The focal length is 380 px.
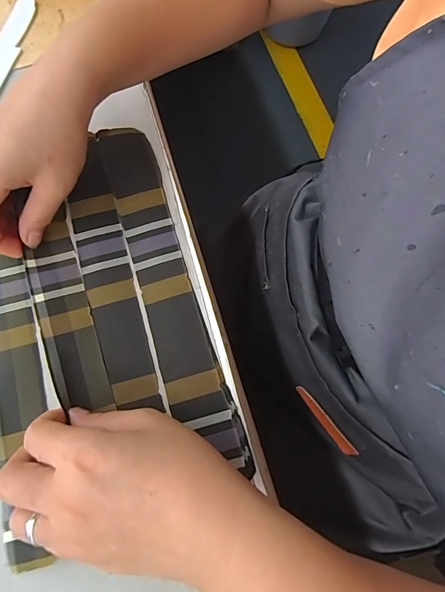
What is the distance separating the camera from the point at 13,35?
298 millimetres

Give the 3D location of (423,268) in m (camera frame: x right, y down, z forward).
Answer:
(0.099, -0.016, 0.203)

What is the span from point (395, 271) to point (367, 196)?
0.046 m

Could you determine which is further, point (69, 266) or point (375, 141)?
point (69, 266)

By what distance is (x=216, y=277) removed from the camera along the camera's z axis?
44.7cm

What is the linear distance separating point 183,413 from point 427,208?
0.179m

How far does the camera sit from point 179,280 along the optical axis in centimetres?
26.5

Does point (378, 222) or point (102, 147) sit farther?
point (102, 147)

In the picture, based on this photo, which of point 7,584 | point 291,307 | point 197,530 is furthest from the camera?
point 291,307

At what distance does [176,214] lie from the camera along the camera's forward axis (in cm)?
27.5

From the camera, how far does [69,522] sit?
0.581ft

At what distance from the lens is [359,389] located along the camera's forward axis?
1.060 ft

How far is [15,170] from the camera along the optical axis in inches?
7.95

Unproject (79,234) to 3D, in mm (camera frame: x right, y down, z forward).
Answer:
(-107, -47, 268)

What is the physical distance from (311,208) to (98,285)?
22.3cm

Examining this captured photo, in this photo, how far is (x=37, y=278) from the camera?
25.4 centimetres

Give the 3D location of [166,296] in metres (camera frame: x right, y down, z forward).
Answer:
(-0.041, -0.002, 0.262)

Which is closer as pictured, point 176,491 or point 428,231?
point 176,491

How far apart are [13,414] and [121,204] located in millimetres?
160

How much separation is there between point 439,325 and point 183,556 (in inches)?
5.99

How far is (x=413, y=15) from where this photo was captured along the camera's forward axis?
0.193 metres

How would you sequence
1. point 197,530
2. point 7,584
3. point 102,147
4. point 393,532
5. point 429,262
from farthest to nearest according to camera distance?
point 393,532
point 102,147
point 7,584
point 429,262
point 197,530

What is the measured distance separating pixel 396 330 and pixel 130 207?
190mm
